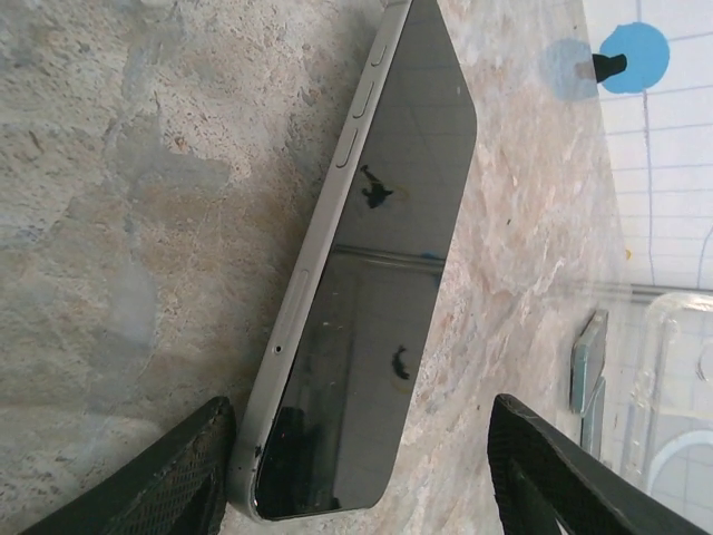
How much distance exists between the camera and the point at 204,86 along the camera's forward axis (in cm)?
8.9

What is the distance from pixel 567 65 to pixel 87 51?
13.79 inches

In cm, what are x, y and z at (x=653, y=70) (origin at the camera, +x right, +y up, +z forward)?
(28.7, 19.1, 41.5)

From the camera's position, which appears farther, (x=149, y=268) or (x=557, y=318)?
(x=557, y=318)

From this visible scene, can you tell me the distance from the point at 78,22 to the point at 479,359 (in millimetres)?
205

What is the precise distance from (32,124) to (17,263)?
0.021m

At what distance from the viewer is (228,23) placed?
0.303ft

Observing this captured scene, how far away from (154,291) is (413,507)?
0.144 m

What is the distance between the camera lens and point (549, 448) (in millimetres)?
68

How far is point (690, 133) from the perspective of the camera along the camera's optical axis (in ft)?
1.563

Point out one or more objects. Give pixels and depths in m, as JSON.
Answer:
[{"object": "bench", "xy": [134, 167], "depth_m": 0.079}, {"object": "phone", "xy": [379, 279], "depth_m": 0.123}]

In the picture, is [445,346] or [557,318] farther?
[557,318]

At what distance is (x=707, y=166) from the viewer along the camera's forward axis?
0.518 meters

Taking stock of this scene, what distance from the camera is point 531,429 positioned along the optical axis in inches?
2.94

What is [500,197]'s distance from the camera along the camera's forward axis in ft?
0.752

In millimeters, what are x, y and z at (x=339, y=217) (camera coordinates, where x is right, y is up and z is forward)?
(-4, 13, 106)

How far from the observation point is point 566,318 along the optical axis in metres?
0.382

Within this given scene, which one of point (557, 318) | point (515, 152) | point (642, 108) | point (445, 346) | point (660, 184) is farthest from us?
point (660, 184)
